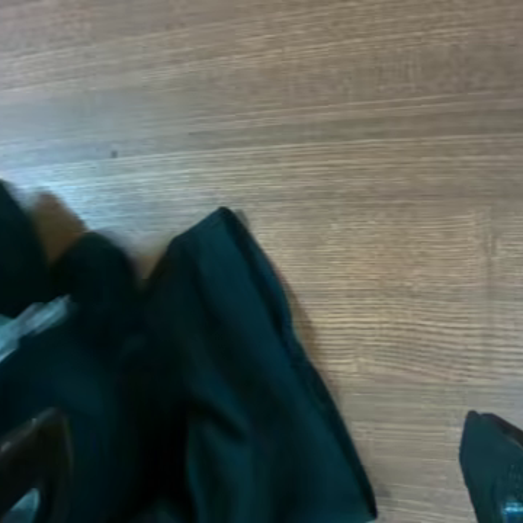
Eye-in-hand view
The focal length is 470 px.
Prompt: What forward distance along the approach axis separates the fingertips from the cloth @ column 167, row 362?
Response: 17.4 cm

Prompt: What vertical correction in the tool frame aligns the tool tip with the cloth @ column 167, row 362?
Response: Down 11.3 cm

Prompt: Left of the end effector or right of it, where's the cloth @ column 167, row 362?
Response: Left

